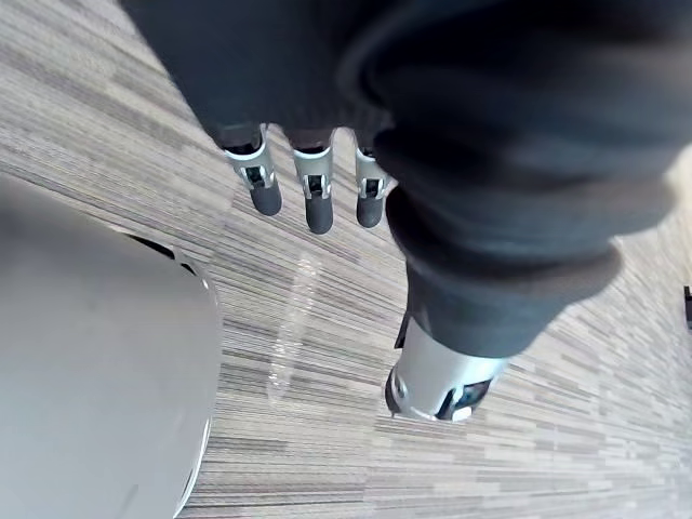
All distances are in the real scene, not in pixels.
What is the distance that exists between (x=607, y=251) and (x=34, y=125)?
55.6 centimetres

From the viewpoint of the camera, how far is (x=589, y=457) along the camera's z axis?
133.0 centimetres

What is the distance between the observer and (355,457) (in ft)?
2.028

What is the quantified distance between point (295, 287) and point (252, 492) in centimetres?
32.0

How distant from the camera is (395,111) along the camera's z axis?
68 millimetres

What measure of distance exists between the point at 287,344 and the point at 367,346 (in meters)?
0.180

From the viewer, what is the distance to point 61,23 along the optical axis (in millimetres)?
405

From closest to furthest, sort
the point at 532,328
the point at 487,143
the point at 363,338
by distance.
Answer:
the point at 487,143, the point at 532,328, the point at 363,338

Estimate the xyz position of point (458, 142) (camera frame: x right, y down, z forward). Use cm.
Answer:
(2.0, -2.4, 6.2)

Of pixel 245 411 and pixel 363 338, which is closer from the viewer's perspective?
pixel 245 411

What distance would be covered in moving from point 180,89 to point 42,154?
1.490ft

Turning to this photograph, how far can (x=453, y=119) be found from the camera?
6.0 centimetres

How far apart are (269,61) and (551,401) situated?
1393mm

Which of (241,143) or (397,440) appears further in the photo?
(397,440)

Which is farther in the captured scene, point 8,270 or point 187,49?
point 8,270

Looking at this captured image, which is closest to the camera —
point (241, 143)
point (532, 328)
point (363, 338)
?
point (532, 328)

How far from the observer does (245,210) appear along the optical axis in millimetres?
528

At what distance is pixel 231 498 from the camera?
476 millimetres

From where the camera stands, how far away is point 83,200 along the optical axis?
0.402m

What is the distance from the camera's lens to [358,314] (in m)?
0.657

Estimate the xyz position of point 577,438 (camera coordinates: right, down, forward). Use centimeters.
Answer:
(87.3, 65.8, 127.4)

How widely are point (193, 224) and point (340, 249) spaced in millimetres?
267

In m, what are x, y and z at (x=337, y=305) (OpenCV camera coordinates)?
(-0.032, 0.068, 0.626)
